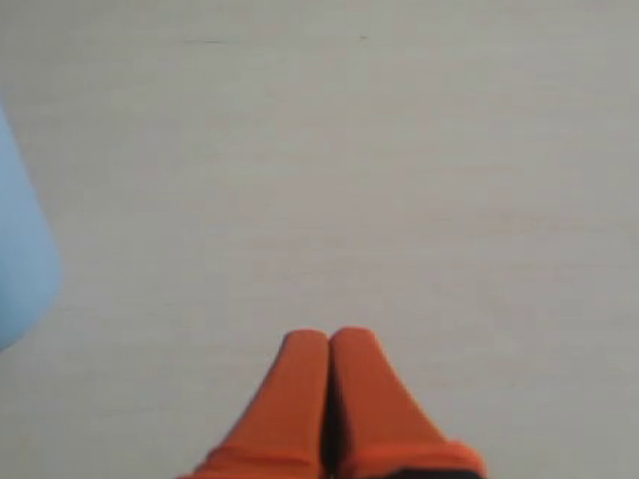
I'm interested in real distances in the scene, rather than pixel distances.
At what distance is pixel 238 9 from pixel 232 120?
138 mm

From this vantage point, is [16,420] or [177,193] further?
[177,193]

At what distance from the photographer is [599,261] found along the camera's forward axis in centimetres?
38.1

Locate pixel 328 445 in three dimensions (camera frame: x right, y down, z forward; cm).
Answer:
(0.1, 2.8, 10.3)

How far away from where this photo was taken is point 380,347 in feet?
1.13

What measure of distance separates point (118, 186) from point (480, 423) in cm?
23.8

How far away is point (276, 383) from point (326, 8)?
50.0 centimetres

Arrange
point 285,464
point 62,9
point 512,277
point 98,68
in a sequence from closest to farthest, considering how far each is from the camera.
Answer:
point 285,464 < point 512,277 < point 98,68 < point 62,9

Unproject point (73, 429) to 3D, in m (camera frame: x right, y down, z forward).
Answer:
(-0.105, 0.080, 0.319)

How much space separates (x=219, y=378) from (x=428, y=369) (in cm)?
9.5

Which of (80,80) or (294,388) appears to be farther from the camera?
(80,80)

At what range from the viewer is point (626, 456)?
1.016 ft

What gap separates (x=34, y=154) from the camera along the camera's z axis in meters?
0.44

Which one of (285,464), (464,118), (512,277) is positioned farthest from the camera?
(464,118)

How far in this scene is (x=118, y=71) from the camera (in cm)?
50.2

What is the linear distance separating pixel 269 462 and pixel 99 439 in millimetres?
258

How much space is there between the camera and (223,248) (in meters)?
0.39

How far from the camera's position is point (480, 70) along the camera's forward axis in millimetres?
498

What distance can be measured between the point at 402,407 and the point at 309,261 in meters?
0.29

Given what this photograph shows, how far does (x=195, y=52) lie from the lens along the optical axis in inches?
20.32

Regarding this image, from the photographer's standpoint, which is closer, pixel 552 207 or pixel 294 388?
pixel 294 388

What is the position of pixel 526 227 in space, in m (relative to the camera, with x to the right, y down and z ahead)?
(0.112, -0.007, 0.397)

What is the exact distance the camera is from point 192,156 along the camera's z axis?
43.9 centimetres
